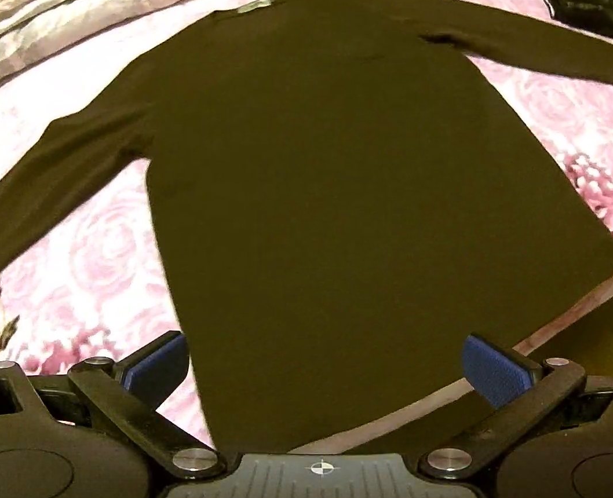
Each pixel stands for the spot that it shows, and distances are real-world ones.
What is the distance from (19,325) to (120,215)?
0.182 meters

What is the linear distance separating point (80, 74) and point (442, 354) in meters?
0.681

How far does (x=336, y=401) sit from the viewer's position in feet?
1.168

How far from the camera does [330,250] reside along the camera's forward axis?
1.375 ft

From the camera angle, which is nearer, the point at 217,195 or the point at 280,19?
the point at 217,195

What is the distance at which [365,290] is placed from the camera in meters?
0.397

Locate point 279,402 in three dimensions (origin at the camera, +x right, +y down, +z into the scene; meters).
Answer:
(-0.024, 0.136, 0.356)

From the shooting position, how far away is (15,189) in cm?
48.6

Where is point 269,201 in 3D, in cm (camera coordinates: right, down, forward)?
(-3.9, -5.1, 45.0)

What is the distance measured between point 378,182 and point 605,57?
1.696 ft

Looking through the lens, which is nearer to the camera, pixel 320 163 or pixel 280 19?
pixel 320 163

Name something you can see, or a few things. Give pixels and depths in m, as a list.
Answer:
- dark long-sleeved shirt [352, 178]: 0.456 m
- pink floral bedspread [57, 247]: 0.448 m

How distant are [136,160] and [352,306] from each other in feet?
1.064

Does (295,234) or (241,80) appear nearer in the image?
(295,234)

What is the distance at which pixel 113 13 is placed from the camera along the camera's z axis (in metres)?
0.618

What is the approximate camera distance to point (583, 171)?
0.455 metres

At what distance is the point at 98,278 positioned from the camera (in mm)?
427

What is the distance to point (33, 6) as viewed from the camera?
54.6cm
